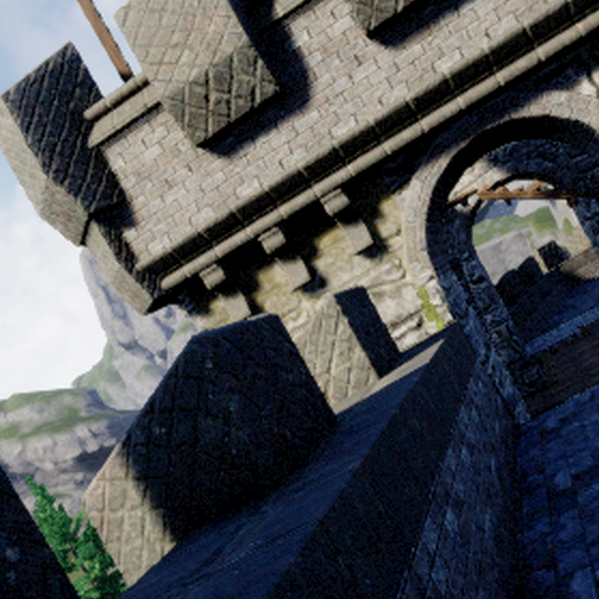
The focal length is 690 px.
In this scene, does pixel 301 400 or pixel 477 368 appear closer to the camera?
pixel 301 400

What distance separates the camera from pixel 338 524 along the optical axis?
2.77m

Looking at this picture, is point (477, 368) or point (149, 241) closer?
point (477, 368)

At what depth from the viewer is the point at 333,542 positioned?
8.74 ft

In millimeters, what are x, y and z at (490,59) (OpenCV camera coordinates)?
(2339, -2870, 8252)

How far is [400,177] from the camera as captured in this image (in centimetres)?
917

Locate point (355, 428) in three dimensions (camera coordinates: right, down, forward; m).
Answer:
(0.39, 0.86, 4.47)

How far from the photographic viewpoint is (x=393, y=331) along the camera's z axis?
30.7 feet

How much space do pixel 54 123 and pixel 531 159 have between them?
35.2ft

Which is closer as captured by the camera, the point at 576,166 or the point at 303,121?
the point at 303,121

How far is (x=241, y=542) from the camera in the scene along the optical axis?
303 centimetres

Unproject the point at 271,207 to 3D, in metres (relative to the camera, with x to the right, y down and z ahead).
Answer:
(-0.30, -1.19, 9.37)

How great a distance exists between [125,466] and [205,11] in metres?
6.31

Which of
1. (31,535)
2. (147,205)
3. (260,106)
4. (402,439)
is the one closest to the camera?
(31,535)

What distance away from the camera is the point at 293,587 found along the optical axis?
2.24m

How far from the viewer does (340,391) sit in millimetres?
6899

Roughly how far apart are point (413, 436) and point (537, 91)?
5867 mm

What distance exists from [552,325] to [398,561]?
17710 mm

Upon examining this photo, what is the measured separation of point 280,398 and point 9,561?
2.42 m

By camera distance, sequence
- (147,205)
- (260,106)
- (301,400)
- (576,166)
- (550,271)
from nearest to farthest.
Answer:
(301,400) < (260,106) < (147,205) < (576,166) < (550,271)

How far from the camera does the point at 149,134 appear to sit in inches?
381

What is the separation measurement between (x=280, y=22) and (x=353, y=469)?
7.15 meters

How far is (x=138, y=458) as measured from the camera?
4181 mm
